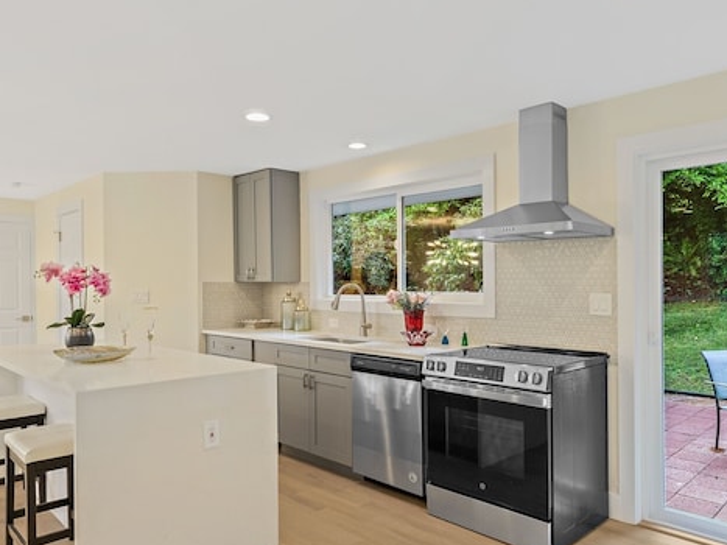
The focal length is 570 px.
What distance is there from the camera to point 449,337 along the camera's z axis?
3.99m

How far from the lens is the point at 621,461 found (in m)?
3.07

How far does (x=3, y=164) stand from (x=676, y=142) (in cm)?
507

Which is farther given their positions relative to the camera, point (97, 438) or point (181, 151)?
point (181, 151)

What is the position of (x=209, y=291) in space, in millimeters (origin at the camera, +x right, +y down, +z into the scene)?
(-1429, 185, 5336)

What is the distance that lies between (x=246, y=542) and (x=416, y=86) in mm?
2435

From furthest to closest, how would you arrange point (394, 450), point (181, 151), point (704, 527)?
1. point (181, 151)
2. point (394, 450)
3. point (704, 527)

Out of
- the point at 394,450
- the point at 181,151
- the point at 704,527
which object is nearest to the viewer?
the point at 704,527

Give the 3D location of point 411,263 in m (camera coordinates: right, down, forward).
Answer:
(0.38, -0.06, 4.47)

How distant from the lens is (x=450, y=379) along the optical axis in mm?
3108

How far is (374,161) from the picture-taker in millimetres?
4611

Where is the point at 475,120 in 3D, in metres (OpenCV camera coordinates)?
(0.71, -0.96, 3.63)

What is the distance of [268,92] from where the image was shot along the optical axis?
10.4 ft

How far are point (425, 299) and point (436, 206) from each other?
749 millimetres

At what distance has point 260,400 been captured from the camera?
9.12 ft

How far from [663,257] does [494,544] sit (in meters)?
1.78

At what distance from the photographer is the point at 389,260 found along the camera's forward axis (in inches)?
182

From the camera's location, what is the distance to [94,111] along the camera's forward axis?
3.47 m

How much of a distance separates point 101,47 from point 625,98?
2641 mm

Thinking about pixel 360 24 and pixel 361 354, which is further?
pixel 361 354

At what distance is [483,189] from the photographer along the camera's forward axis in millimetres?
3800

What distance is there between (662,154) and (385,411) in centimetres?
215

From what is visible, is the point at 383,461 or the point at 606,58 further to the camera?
the point at 383,461
